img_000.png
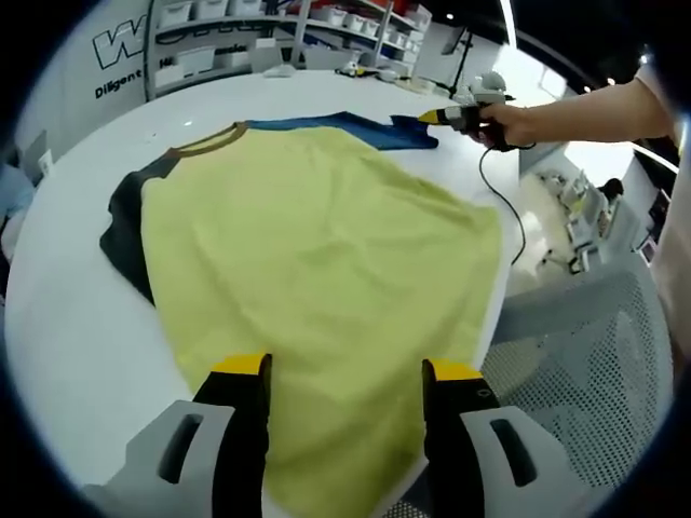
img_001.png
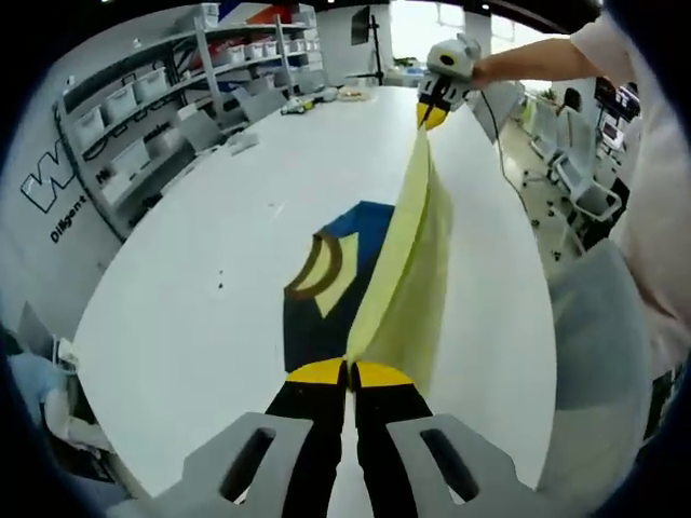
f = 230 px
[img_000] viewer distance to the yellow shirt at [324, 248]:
18.4 centimeters
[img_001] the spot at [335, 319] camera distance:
31.2 centimeters
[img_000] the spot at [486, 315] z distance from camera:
18.0 centimeters
